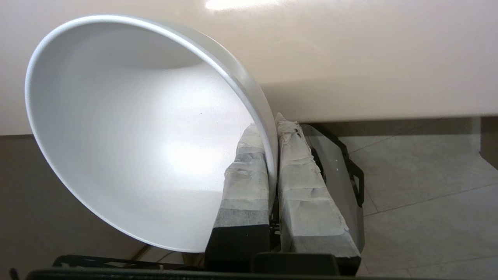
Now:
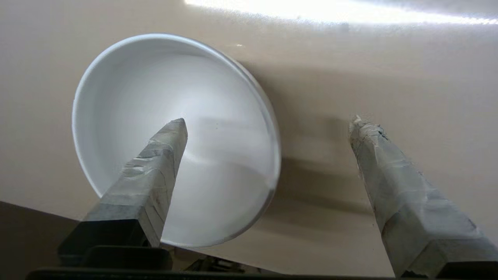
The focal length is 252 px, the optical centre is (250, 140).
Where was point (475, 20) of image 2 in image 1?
out of view
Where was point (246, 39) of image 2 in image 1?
out of view
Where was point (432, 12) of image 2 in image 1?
out of view
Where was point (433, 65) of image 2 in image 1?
out of view
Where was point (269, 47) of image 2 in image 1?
out of view
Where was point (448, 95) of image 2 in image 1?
out of view
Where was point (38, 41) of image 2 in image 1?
out of view
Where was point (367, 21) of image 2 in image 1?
out of view
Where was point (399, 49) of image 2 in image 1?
out of view
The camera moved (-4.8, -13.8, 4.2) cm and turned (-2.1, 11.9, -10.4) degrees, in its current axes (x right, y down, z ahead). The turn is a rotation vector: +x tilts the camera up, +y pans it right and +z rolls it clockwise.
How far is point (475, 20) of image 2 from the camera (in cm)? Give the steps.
Match in image 1: out of view, so can't triangulate
Depth ≈ 13.1 cm
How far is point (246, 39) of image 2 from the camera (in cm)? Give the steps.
Match in image 1: out of view, so can't triangulate
Depth ≈ 15.7 cm
